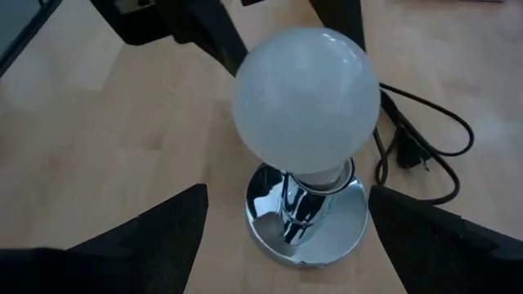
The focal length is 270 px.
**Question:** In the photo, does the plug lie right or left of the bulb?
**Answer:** Right

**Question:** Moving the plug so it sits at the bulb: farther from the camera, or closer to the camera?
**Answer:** Closer

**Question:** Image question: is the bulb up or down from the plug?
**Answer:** Up

